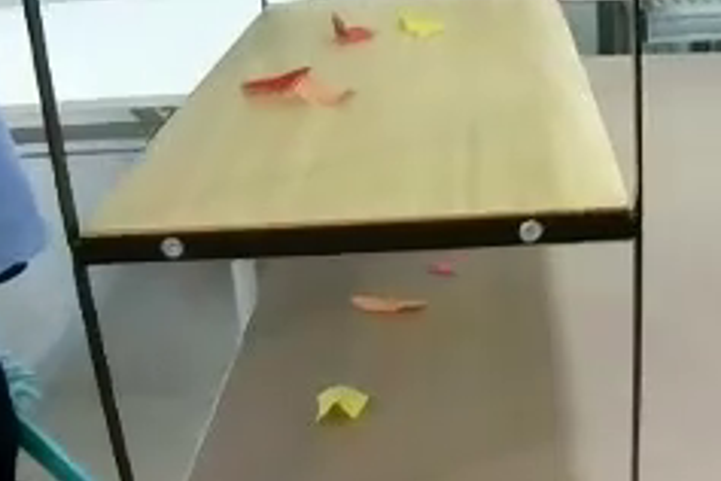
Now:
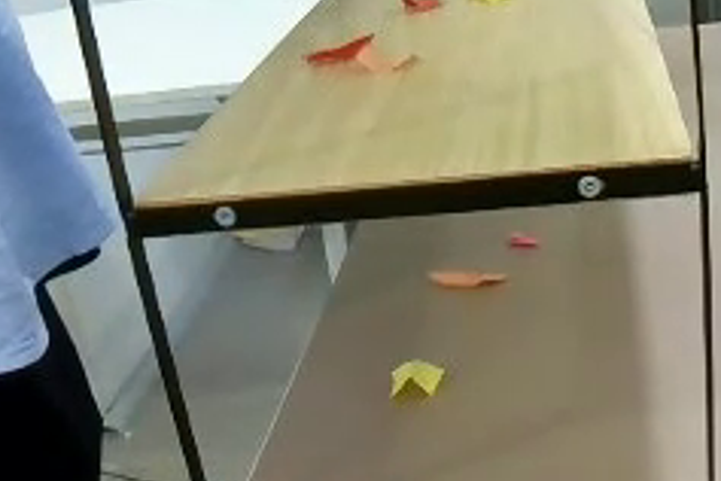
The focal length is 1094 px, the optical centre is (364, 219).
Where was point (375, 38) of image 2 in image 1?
[311, 69]
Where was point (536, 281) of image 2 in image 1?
[456, 310]
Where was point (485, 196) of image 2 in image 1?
[429, 237]
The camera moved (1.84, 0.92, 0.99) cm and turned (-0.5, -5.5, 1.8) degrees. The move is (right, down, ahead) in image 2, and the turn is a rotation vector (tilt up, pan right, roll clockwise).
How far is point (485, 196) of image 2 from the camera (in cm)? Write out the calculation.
Same point in image 1: (429, 237)
Lens distortion: small
With the camera's turn undone = (429, 237) rotated by (0.5, 5.5, -1.8) degrees = (536, 224)
Disparity in x = 536 - 485 = 51 px
Pixels from centre = 536 - 364 = 172 px
Depth = (focal length × move right - pixels from centre × move ahead) / disparity = (1094 × 1.84 - 172 × 0.99) / 51 = (2012.96 - 170.28) / 51 = 1842.68 / 51 = 36.1 cm
